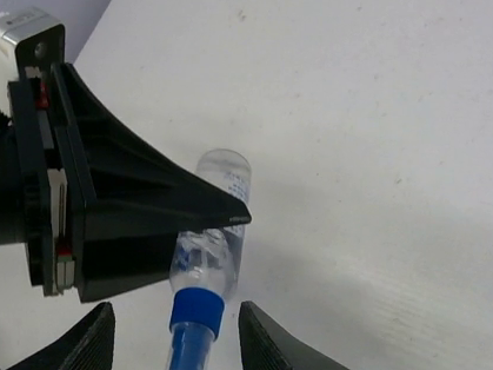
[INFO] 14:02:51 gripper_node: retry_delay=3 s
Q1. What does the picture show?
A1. A black robotic gripper is at a clear bottle with a blue top above a plain pale surface, with two dark fingertips at the bottom edge.

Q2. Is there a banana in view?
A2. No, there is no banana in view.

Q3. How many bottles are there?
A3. There is one bottle.

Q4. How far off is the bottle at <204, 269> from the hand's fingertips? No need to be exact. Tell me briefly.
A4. Looks like 6 cm.

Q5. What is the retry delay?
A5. 3 s

